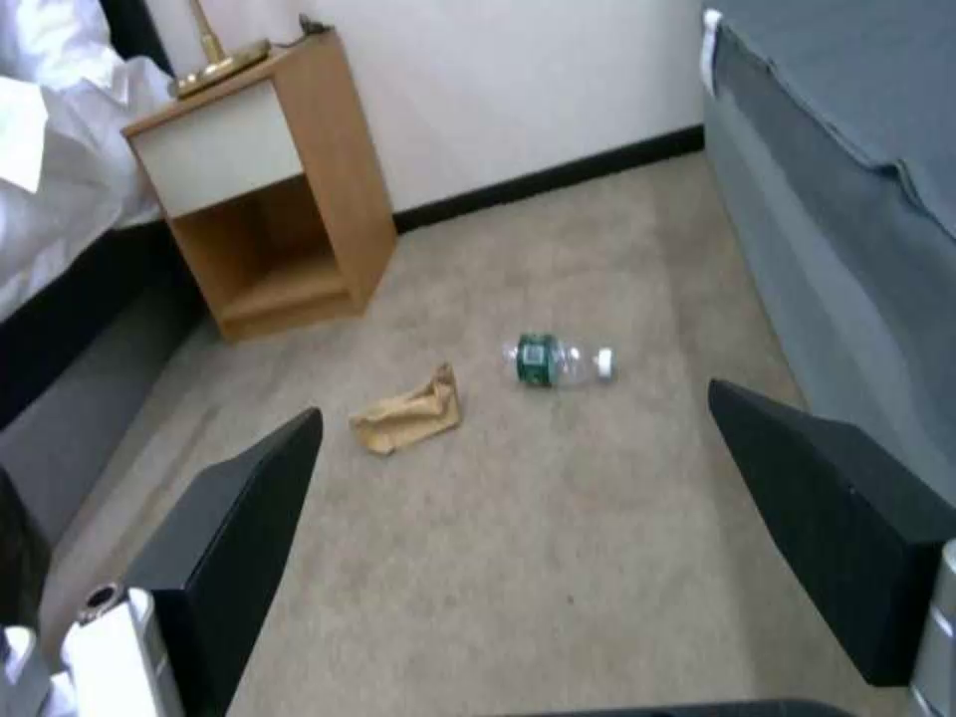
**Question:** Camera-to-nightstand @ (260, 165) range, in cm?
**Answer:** Around 100.8 cm

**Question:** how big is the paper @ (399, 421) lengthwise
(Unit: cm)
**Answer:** Around 16.6 cm

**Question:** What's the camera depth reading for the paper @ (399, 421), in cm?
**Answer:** Around 79.5 cm

